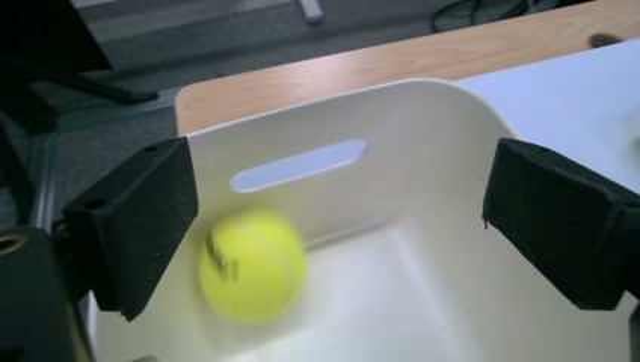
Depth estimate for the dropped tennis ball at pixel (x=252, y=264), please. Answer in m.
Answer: 0.21 meters
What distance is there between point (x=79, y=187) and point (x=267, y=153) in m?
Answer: 1.15 meters
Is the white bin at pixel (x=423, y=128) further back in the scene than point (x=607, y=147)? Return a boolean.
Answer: False
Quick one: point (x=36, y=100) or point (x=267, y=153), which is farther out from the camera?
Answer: Point (x=36, y=100)
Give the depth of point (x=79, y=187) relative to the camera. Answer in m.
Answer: 1.04 meters
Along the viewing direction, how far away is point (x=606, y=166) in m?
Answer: 0.31 meters
